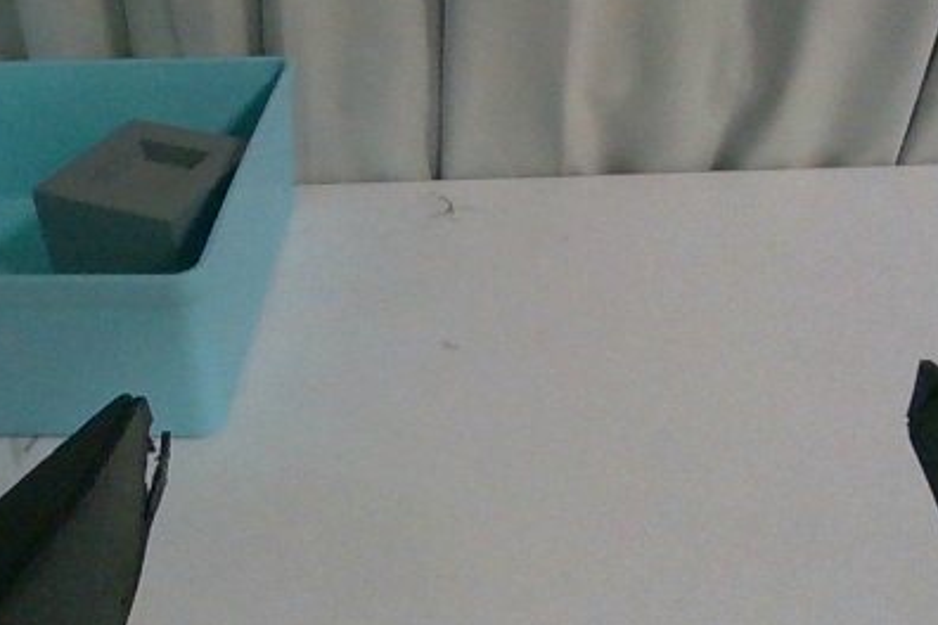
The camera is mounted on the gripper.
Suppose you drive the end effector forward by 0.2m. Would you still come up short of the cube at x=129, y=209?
Yes.
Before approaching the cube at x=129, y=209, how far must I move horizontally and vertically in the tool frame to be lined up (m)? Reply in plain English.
You'd move 0.157m to the left and 0.180m down.
